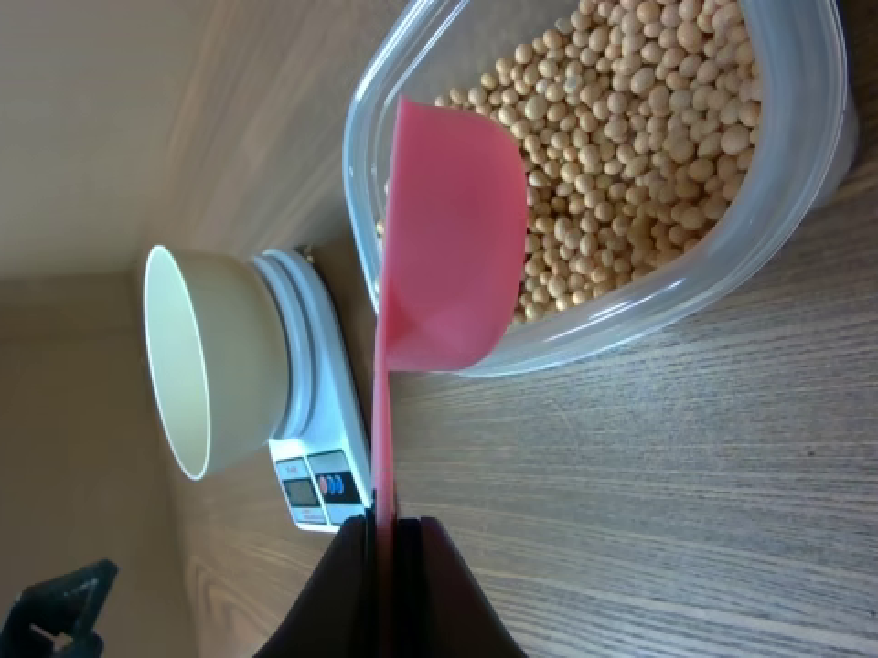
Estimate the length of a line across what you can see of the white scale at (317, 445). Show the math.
True size: about 20.8 cm
Edge pixels: (299, 255), (326, 530)
Apparent size = sqrt((326 - 299)^2 + (530 - 255)^2) = 276 px
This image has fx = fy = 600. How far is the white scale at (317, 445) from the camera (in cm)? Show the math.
Distance from the camera = focal length * true size / apparent size = 600 * 20.8 / 276 = 45.2 cm
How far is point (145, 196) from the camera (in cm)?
87.7
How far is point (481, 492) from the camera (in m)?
0.31
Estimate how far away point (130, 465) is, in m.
1.09
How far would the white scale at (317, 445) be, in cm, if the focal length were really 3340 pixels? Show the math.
Distance from the camera = focal length * true size / apparent size = 3340 * 20.8 / 276 = 251.7 cm
